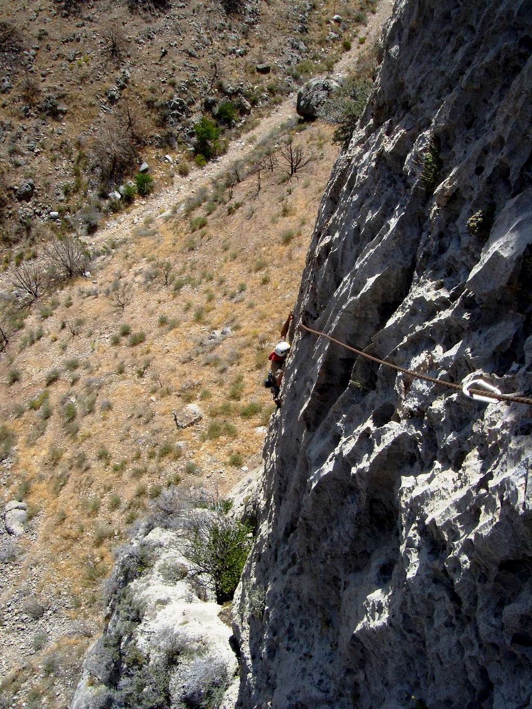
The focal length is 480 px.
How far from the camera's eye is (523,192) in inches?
107

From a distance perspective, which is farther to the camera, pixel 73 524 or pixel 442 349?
pixel 73 524

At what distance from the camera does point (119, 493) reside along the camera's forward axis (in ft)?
35.7

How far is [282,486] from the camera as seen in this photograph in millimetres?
5422

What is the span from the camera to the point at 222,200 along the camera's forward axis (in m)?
18.8

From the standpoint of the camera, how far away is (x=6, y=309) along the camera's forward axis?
59.1ft

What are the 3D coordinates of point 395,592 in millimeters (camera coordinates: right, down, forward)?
(787, 1444, 2939)

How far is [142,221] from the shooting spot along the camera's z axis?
20625 millimetres

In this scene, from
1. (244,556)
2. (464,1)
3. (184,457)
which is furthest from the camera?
(184,457)

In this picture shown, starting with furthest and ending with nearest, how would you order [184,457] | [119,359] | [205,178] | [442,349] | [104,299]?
[205,178]
[104,299]
[119,359]
[184,457]
[442,349]

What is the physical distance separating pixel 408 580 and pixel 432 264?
6.65 feet

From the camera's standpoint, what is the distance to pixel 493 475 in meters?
2.34

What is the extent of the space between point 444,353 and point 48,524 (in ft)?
35.8

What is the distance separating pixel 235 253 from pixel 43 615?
11195 millimetres

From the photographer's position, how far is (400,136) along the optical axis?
4.12 m

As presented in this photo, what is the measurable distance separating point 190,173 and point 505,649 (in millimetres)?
22868

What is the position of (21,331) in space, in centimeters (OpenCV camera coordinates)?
(-850, -79, 1681)

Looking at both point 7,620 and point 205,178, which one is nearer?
point 7,620

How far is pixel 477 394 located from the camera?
7.71 feet

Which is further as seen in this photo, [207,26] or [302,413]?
[207,26]

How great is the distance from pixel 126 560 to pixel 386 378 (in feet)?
20.6

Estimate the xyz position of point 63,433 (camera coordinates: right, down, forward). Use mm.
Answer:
(-5384, 2109, 12852)

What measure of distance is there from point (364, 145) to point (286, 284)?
8758 millimetres
